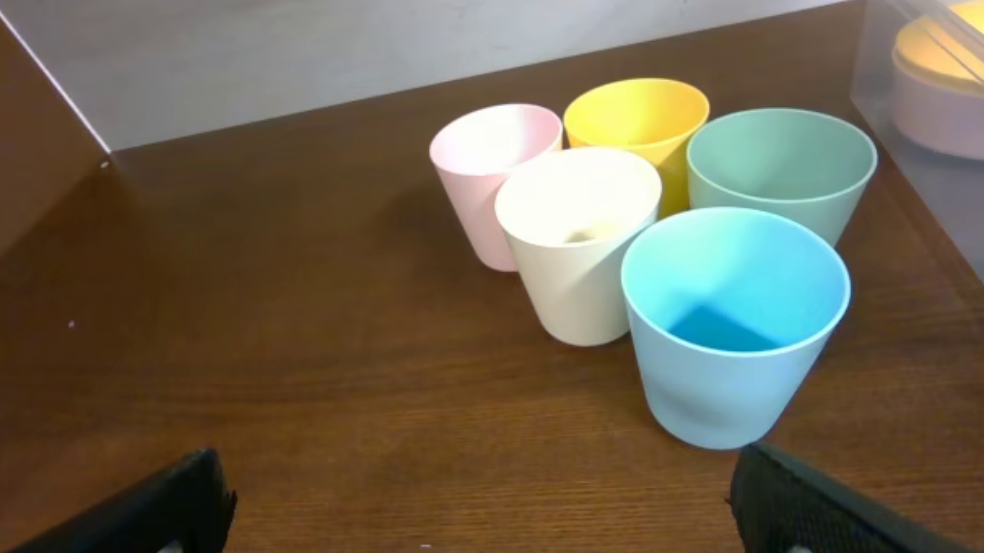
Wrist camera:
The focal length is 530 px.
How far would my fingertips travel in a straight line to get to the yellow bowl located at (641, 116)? Something like 28 centimeters.
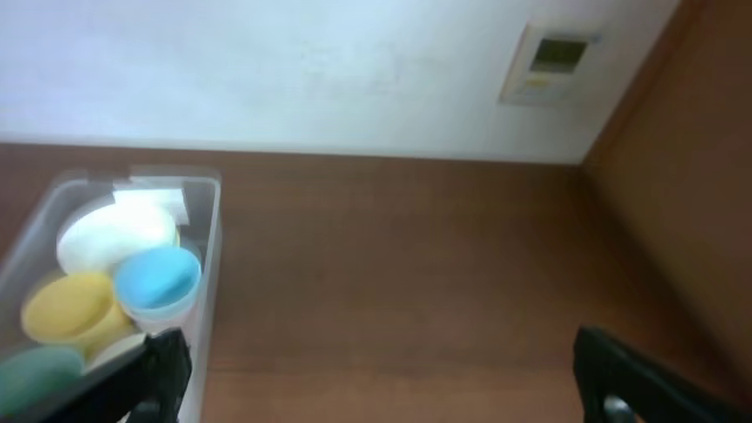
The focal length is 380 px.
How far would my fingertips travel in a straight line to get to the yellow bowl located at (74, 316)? Something like 40 centimeters.
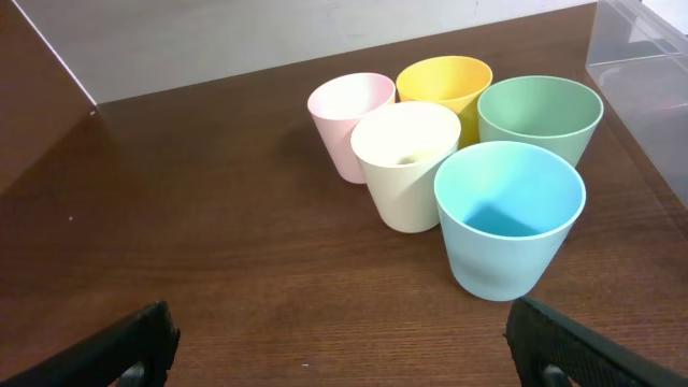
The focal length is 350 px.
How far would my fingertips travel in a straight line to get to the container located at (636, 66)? Something like 35 centimeters.
